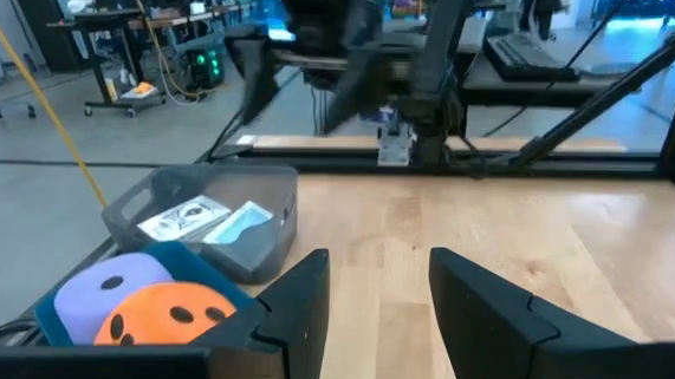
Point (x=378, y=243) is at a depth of 47 cm.
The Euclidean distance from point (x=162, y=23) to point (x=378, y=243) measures 422 cm.
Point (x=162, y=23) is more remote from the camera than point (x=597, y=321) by 351 cm.
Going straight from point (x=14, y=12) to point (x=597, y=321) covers 657 cm.
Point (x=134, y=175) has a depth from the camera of 267 cm.
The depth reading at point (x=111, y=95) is 395 cm.
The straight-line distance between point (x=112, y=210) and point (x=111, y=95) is 422 cm.
